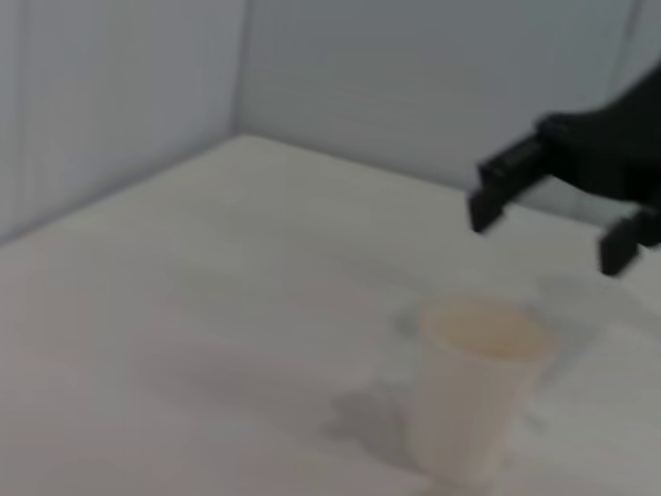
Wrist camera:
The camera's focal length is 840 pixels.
what depth is the spot at pixel x=307, y=6 at
=> about 89.0 cm
Can the camera see the cup right now?
=> yes
